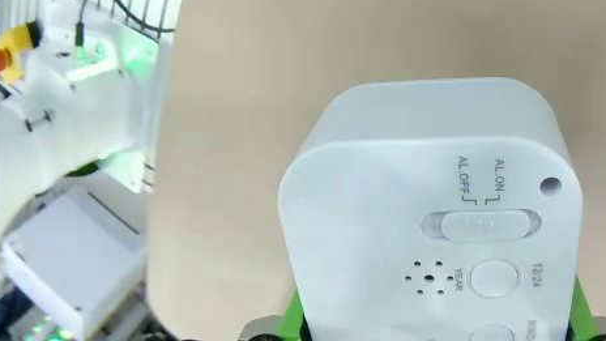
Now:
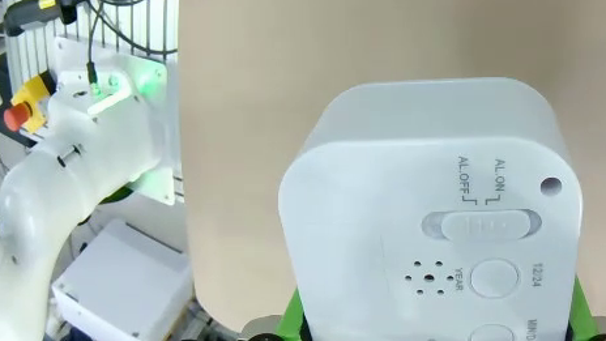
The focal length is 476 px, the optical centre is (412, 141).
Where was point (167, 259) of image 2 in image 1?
[124, 238]
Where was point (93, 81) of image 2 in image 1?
[79, 44]
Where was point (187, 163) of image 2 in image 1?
[161, 154]
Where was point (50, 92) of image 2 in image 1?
[33, 44]
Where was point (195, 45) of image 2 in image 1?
[193, 28]
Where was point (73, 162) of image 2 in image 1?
[42, 128]
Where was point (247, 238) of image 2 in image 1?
[212, 249]
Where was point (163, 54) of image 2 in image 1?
[158, 31]
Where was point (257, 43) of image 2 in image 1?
[265, 42]
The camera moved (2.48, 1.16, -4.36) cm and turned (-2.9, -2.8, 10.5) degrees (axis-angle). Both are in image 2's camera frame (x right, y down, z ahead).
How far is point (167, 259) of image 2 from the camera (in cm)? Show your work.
Match in image 1: (124, 238)
Lens distortion: too large to triangulate
Depth: about 182.4 cm
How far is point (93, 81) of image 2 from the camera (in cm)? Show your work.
Match in image 1: (79, 44)
Lens distortion: too large to triangulate
Depth: about 54.4 cm
